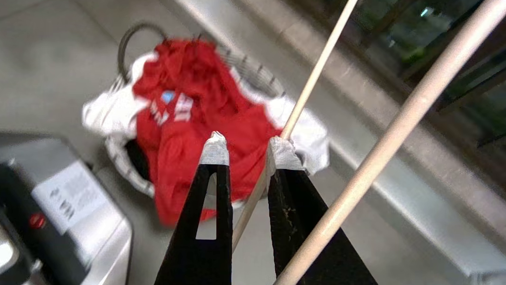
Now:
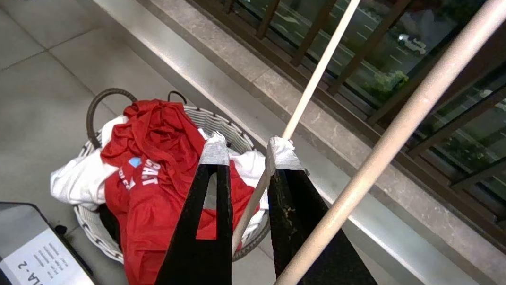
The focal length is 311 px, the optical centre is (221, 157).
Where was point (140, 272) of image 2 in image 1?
[171, 202]
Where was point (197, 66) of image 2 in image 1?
[223, 15]
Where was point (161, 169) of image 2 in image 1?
[194, 104]
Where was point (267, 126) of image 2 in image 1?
[292, 80]
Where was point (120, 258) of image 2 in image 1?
[150, 189]
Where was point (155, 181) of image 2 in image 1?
[187, 115]
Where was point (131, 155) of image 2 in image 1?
[164, 89]
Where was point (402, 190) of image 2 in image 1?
[427, 149]
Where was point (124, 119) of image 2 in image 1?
[155, 56]
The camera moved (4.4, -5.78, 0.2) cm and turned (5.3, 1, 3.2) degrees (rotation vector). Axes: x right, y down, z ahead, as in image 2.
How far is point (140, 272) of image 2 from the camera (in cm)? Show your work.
Match in image 1: (171, 202)
Lens distortion: small
Corrected for the turn = (171, 202) rotated by (-5.3, -1, -3.2) degrees = (168, 235)
Parallax in y = 235 − 272 = -37 px
Pixels from centre = 235 − 157 = 78 px
Depth = (focal length × move down − pixels from centre × move ahead) ÷ parallax = (311 × (-5.78) − 78 × 0.2) ÷ (-37) = (-1797.58 − 15.6) ÷ (-37) = -1813.18 ÷ (-37) = 49.0 cm
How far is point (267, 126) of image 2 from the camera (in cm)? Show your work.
Match in image 1: (292, 80)
Lens distortion: small
Corrected for the turn = (292, 80) rotated by (-5.3, -1, -3.2) degrees = (282, 107)
Parallax in y = 107 − 126 = -19 px
Pixels from centre = 107 − 157 = -50 px
Depth = (focal length × move down − pixels from centre × move ahead) ÷ parallax = (311 × (-5.78) − (-50) × 0.2) ÷ (-19) = (-1797.58 − (-10)) ÷ (-19) = -1787.58 ÷ (-19) = 94.1 cm
